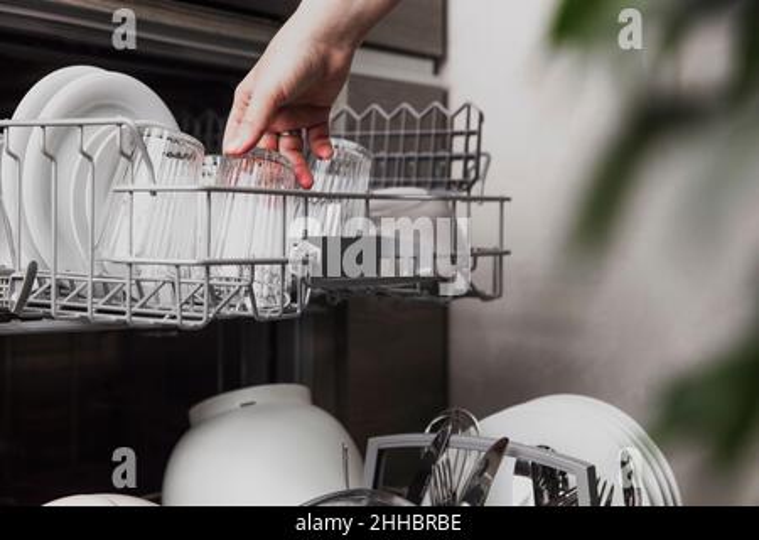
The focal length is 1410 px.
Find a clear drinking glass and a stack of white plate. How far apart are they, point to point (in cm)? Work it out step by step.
Clear drinking glass: pixel (257, 221), depth ≈ 119.4 cm
Stack of white plate: pixel (584, 444), depth ≈ 139.6 cm
Difference across the image ≈ 37.3 cm
Depth difference = 139.6 - 119.4 = 20.2 cm
Distance = sqrt(difference across the image^2 + depth difference^2) = sqrt(37.3^2 + 20.2^2) = 42.4 cm
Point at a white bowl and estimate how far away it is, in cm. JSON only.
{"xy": [260, 451], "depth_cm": 133.6}
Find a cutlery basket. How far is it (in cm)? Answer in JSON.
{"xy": [476, 449], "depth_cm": 127.2}
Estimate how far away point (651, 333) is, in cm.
170.0
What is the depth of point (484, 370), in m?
1.819
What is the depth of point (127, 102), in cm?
129.4
